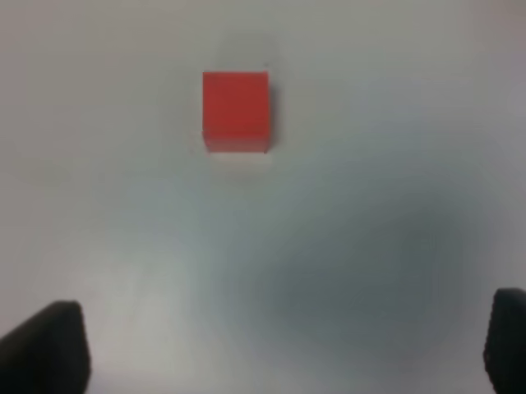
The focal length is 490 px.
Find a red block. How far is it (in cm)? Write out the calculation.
Location: (236, 112)
Edges: (237, 71), (237, 152)
Size in pixels = 152 - 71 = 81 px
Physical size ≈ 4.7 cm
Depth = focal length * physical size / size in pixels = 490 * 4.7 / 81 = 28.4 cm
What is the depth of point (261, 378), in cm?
28.7
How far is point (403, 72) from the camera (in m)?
0.316
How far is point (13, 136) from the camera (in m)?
0.307
